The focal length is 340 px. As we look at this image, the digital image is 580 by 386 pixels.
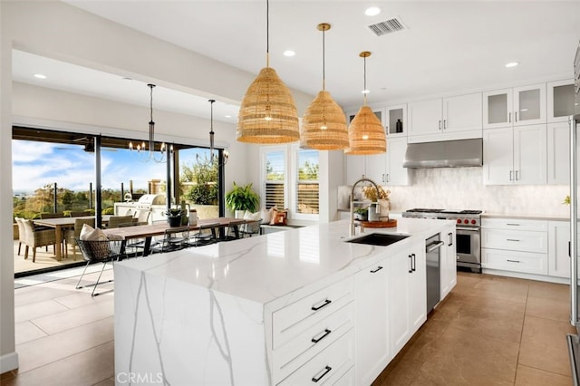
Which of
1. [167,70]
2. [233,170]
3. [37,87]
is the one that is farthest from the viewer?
[233,170]

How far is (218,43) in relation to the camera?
3.53m

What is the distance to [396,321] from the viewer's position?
247 cm

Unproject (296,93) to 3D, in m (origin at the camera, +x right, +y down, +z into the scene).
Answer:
(0.11, -1.53, 5.25)

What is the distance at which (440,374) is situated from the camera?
2.40 m

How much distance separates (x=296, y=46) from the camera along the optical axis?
361 centimetres

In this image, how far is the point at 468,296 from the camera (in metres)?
4.07

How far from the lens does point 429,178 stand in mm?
5988

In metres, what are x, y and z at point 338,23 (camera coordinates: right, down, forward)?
(0.45, -1.56, 3.12)

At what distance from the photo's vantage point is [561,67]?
4.32 metres

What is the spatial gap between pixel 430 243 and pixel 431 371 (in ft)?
3.96

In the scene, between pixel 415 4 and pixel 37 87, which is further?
pixel 37 87

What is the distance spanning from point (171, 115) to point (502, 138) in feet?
19.1

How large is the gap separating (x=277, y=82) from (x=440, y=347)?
2.46m

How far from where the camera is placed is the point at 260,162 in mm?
8391

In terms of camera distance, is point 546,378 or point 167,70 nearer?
point 546,378

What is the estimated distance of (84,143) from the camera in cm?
584

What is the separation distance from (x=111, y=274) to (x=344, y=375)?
4643 mm

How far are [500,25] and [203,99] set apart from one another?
442cm

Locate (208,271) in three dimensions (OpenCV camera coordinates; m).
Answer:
(-0.43, 0.42, 1.81)

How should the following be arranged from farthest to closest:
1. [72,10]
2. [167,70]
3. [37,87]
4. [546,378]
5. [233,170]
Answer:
[233,170] > [37,87] > [167,70] > [72,10] > [546,378]

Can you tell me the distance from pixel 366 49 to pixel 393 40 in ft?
1.05
